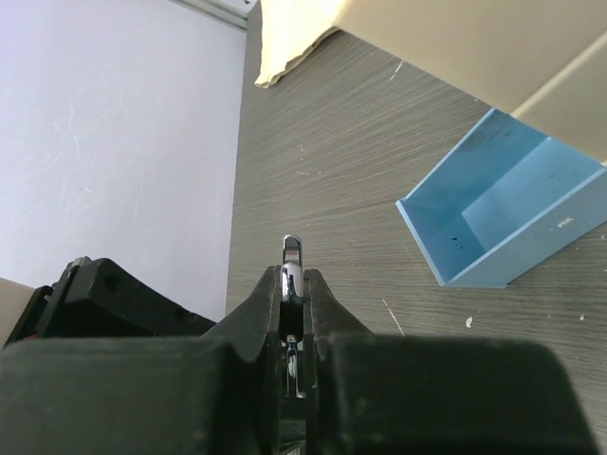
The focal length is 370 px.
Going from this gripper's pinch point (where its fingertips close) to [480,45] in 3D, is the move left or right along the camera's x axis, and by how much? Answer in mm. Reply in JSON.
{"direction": "right", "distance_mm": 51}

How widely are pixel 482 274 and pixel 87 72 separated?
28.75 inches

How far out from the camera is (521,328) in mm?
266

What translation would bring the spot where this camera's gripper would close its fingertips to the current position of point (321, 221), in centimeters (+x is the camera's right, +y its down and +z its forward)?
(3.2, -3.2, 33.9)

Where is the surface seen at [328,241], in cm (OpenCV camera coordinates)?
(3.8, 1.2, 47.2)

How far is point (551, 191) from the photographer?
257 millimetres

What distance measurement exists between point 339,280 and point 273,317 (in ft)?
1.170

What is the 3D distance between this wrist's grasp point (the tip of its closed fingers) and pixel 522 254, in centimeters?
16.6

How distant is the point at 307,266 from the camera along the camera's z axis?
503 millimetres

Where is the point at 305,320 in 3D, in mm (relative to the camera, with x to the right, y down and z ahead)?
(2, 22, 92)

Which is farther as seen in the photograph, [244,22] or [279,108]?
[244,22]

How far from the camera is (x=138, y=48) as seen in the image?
2.361 ft

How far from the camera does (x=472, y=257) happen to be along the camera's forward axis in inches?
10.87

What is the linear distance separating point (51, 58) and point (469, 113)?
687 mm

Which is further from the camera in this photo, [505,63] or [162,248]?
[162,248]

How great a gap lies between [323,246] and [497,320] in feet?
0.771

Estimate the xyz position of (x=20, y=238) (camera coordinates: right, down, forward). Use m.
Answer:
(-0.451, 0.011, 0.597)

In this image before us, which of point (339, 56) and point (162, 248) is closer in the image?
point (339, 56)

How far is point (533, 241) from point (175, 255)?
0.630 meters

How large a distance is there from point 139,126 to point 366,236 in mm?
523

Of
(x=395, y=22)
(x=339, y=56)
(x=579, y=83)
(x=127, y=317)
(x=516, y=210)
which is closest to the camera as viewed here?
(x=395, y=22)

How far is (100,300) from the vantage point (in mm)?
135

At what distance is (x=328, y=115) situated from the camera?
49.9 centimetres

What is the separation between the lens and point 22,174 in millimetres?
605

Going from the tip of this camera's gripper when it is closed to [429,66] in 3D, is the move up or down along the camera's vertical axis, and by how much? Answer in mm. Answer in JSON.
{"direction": "up", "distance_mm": 62}

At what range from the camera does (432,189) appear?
0.907ft

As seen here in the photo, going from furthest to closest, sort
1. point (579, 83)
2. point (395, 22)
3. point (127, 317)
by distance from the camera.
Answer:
1. point (127, 317)
2. point (579, 83)
3. point (395, 22)
